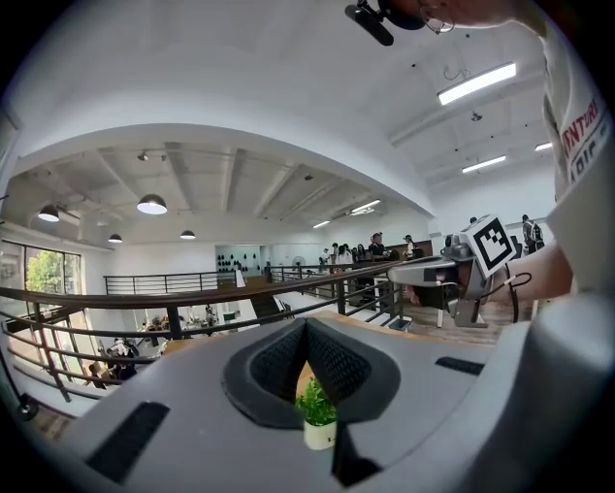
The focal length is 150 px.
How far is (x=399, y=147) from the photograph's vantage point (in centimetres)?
277.1

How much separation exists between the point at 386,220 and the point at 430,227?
1.646m

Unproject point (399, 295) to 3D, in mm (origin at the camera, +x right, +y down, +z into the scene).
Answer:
(1410, 755, 1978)

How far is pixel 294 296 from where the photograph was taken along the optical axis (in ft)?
16.256

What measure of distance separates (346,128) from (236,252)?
18.841 feet

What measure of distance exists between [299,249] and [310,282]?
16.823ft

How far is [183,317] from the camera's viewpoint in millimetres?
4190

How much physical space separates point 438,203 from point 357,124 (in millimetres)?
4142

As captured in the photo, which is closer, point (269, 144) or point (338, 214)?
point (269, 144)

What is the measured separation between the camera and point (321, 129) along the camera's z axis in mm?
1443

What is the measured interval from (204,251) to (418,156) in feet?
26.179

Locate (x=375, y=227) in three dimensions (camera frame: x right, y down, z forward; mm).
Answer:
(2766, -768, 5583)

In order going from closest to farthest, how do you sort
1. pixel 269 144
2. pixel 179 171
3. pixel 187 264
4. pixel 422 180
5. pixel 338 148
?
pixel 269 144 → pixel 338 148 → pixel 179 171 → pixel 422 180 → pixel 187 264

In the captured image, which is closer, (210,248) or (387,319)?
(387,319)

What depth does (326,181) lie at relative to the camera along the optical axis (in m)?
4.402

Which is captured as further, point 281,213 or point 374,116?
point 281,213

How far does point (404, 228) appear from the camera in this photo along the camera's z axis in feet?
16.037

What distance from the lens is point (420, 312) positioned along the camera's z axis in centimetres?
229.6

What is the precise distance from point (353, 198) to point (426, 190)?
2624mm

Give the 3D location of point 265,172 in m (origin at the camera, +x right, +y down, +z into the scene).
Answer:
(-1.223, -2.160, 3.895)

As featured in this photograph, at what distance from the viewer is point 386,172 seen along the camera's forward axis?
7.054 ft

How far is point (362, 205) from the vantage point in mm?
5406

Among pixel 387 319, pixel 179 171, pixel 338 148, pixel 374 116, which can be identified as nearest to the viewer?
pixel 338 148
